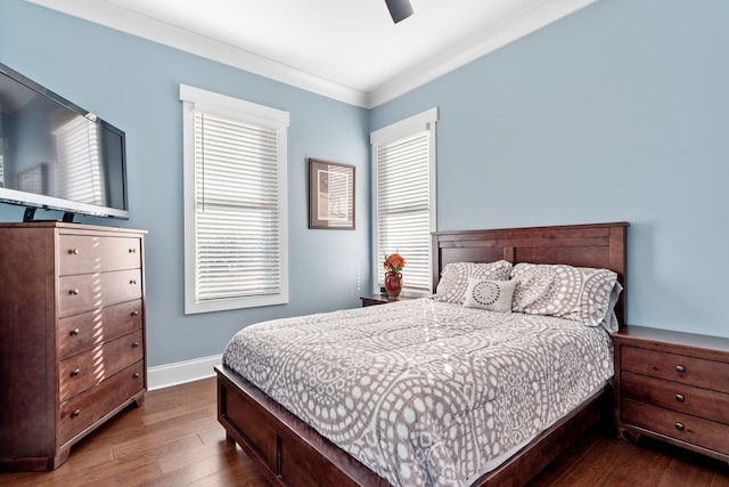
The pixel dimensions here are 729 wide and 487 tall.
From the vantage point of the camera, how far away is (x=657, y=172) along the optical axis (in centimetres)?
230

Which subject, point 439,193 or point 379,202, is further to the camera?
point 379,202

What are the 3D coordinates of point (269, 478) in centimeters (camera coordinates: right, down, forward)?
(-42, 104, 163)

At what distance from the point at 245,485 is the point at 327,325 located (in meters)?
0.84

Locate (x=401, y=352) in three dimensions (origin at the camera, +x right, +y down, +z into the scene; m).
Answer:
(0.15, 0.45, 1.53)

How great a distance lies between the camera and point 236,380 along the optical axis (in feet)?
6.45

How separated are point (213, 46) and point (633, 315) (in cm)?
391

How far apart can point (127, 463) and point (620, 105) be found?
3.65 metres

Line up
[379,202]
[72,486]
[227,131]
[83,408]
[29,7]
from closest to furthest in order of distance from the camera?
[72,486]
[83,408]
[29,7]
[227,131]
[379,202]

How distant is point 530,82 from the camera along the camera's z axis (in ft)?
9.67

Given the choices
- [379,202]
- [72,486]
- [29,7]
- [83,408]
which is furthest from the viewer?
[379,202]

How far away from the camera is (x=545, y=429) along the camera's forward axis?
163 centimetres

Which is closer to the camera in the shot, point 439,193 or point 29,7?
point 29,7

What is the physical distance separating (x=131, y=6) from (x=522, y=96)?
123 inches

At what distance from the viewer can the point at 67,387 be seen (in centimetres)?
195

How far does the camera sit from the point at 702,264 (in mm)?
2137

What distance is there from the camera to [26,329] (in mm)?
1892

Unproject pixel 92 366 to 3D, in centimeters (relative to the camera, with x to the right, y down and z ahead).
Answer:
(-159, 72, 214)

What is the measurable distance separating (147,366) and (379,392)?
7.87ft

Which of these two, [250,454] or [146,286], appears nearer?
[250,454]

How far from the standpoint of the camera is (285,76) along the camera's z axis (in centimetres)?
372

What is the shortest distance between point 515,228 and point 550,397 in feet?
5.32

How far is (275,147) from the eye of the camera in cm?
369
